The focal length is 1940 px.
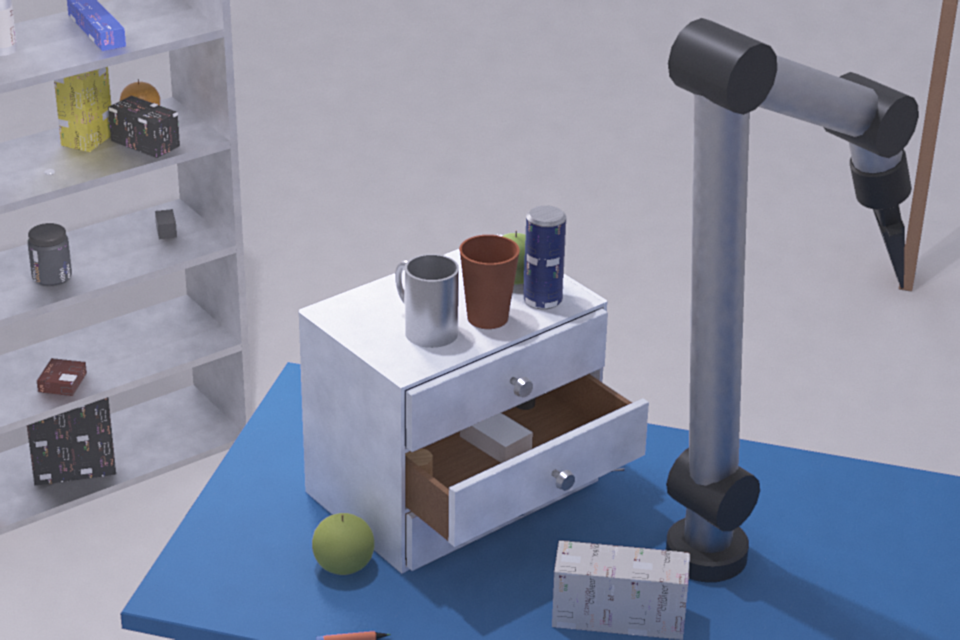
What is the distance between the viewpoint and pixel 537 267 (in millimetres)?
2557

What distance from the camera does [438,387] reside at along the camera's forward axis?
8.054 feet

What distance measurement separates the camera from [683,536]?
2.607 meters

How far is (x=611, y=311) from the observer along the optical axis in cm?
465.6

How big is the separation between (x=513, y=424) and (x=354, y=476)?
229 millimetres

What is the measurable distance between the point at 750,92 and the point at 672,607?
2.240 ft

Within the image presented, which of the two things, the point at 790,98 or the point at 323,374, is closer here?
the point at 790,98

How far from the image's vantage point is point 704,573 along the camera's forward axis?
8.426 ft

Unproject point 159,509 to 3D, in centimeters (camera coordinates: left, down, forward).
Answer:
(65.7, 38.8, 396.9)

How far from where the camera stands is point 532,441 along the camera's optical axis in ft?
8.745

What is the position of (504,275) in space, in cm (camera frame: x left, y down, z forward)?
(-3.2, -5.7, 250.1)

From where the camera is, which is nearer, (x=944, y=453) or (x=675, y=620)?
(x=675, y=620)

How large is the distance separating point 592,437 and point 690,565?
216 millimetres

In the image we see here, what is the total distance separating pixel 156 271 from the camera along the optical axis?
3827mm

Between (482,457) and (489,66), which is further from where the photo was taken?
(489,66)

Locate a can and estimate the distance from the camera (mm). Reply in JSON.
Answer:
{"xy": [544, 257], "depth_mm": 2546}

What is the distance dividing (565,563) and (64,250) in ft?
5.366

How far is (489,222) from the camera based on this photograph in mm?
5019

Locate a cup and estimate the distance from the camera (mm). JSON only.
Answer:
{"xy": [488, 278], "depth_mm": 2497}
